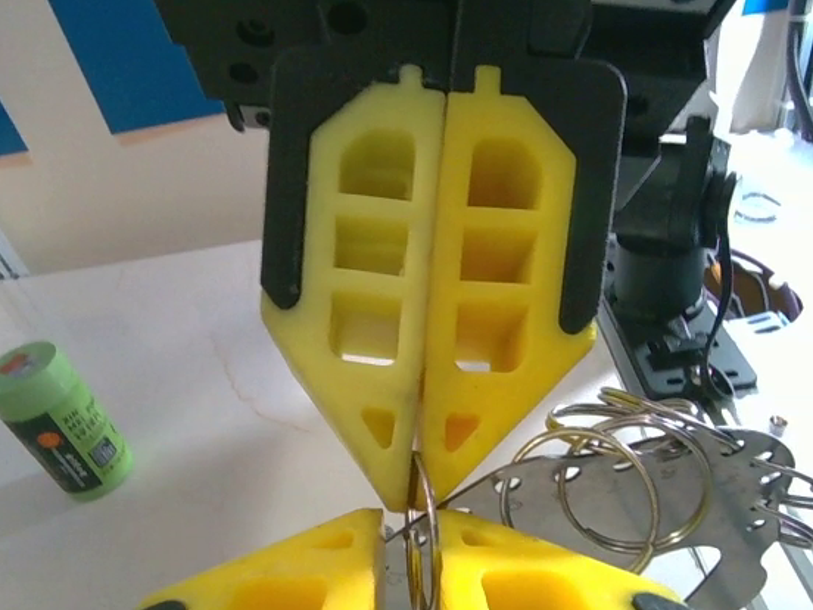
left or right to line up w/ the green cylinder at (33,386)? left
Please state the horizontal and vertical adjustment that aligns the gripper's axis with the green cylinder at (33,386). left 22.4 cm, down 11.3 cm
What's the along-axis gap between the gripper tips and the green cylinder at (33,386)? 22.5 cm
